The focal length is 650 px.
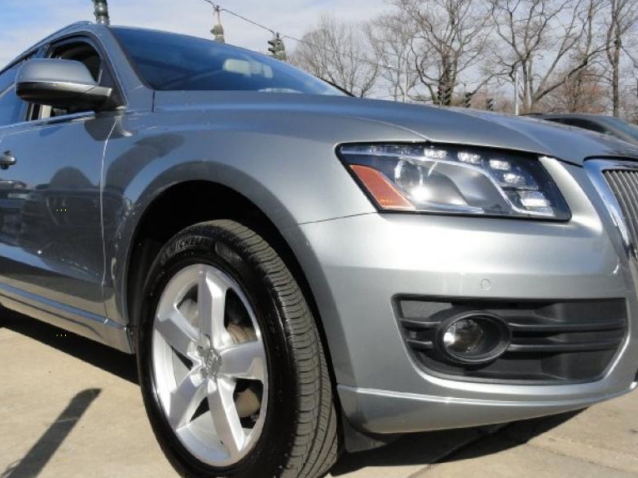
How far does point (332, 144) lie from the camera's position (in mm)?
1755

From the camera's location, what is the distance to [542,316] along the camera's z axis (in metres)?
1.67

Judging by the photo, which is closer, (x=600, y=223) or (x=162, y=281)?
(x=600, y=223)

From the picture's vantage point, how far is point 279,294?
175 centimetres

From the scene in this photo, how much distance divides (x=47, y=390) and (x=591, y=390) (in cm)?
241

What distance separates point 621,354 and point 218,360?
1.15 m

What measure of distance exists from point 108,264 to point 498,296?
1485 millimetres

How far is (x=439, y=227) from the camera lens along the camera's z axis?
5.33ft

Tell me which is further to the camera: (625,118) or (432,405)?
(625,118)

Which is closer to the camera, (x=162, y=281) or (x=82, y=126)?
(x=162, y=281)

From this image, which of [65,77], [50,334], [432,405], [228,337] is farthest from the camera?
[50,334]

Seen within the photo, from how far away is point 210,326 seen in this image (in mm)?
2019

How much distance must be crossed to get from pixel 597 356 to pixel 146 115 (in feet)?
5.55

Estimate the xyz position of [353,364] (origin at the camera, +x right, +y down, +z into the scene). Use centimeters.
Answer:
(9, 32, 167)

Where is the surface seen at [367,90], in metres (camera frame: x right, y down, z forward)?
(2.98, -9.15, 40.05)

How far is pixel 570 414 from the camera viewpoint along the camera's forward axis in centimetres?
265

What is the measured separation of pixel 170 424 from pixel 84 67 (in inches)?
55.3

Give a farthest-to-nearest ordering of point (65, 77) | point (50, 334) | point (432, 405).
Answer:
point (50, 334), point (65, 77), point (432, 405)

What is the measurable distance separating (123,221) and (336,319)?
1.03 metres

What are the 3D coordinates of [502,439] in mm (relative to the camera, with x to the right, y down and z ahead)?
(682, 744, 2420)

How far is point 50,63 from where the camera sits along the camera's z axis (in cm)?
246

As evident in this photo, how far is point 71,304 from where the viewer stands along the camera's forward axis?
8.92ft

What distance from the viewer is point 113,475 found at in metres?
2.18
